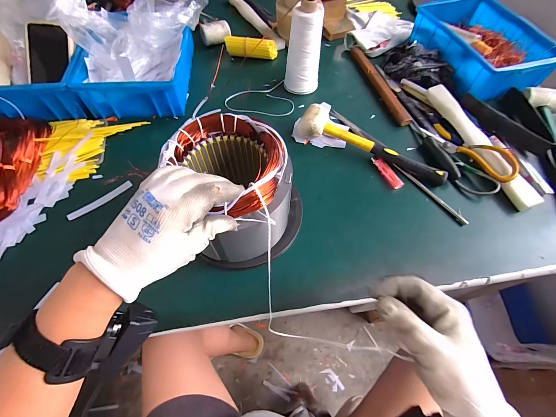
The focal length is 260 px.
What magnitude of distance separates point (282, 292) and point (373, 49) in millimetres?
656

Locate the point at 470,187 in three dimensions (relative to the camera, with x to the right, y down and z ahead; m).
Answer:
(0.356, -0.038, 0.489)

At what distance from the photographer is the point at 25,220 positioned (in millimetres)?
432

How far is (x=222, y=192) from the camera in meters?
0.238

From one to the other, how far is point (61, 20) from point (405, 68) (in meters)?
0.711

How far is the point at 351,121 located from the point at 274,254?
0.351m

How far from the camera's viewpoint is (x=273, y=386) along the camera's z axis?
97.4 centimetres

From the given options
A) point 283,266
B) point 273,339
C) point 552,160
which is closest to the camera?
point 283,266

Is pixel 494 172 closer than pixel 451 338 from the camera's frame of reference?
No

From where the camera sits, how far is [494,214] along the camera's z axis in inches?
18.12

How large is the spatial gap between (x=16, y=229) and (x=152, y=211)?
15.21 inches

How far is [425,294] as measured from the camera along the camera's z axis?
24.7 cm

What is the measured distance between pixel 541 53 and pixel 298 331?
1.075 meters

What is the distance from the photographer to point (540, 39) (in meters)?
0.606

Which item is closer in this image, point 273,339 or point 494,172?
point 494,172

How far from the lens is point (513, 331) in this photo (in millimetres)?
1072

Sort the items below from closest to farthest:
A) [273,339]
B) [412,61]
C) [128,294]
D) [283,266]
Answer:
1. [128,294]
2. [283,266]
3. [412,61]
4. [273,339]

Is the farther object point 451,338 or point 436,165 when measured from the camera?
point 436,165

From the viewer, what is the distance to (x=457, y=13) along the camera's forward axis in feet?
2.252

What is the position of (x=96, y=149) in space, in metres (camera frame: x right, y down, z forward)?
(-0.351, -0.114, 0.514)

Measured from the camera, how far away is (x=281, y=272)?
39.9 centimetres

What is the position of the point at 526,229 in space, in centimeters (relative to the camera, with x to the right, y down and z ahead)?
(42.4, 3.5, 45.1)

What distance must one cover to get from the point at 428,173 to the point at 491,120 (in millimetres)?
245
